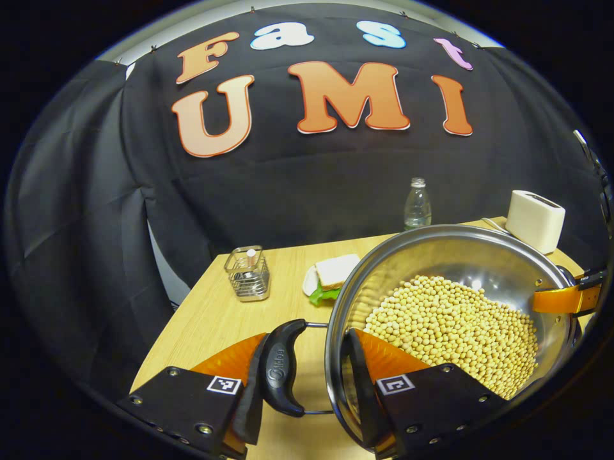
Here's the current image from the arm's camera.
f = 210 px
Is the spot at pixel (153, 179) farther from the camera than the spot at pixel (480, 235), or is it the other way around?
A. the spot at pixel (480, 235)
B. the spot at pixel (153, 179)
B. the spot at pixel (153, 179)
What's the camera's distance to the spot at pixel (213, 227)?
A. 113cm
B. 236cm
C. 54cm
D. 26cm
C. 54cm
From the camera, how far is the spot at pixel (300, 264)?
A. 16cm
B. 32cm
B. 32cm
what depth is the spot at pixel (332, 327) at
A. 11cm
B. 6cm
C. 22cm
A. 11cm
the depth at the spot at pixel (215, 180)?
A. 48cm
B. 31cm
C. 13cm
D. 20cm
A. 48cm
